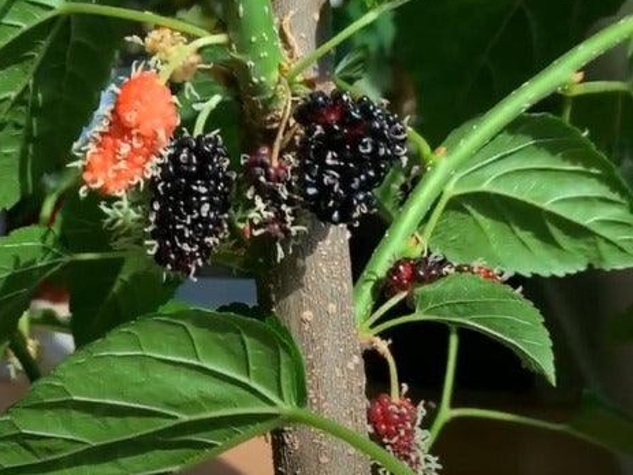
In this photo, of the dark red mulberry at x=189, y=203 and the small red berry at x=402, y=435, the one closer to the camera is the dark red mulberry.
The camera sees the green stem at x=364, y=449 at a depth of 11.6 in.
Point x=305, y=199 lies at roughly 11.2 in from the camera.
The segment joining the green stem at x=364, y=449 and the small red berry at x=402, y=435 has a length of 1.5 in.
